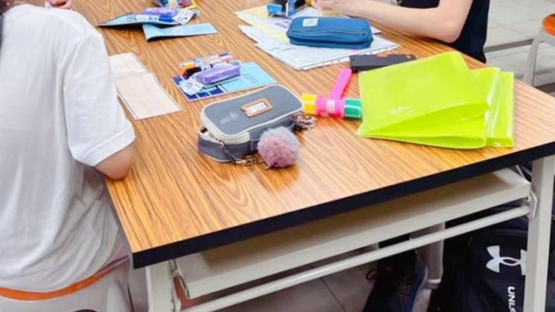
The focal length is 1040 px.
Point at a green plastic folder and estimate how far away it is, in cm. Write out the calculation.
Position in the image: (438, 103)
Edge pixels: (362, 98), (511, 107)
Span in the image = √((511 − 362)² + (107 − 98)²) = 149 px
True span ≈ 31.8 cm
Distance = focal length × true span ÷ span in the image = 1040 × 31.8 ÷ 149 = 222.0 cm
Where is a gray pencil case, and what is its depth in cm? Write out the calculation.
Position in the image: (245, 122)
Edge pixels: (198, 146), (295, 95)
Span in the image = √((295 − 198)² + (146 − 95)²) = 110 px
True span ≈ 22.7 cm
Distance = focal length × true span ÷ span in the image = 1040 × 22.7 ÷ 110 = 214.6 cm
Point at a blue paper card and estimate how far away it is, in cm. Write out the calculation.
Position in the image: (233, 84)
Edge pixels: (181, 94), (270, 75)
Span in the image = √((270 − 181)² + (94 − 75)²) = 91 px
True span ≈ 21.6 cm
Distance = focal length × true span ÷ span in the image = 1040 × 21.6 ÷ 91 = 246.9 cm
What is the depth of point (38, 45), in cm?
203.7
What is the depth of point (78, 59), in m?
2.045
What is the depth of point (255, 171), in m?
2.113
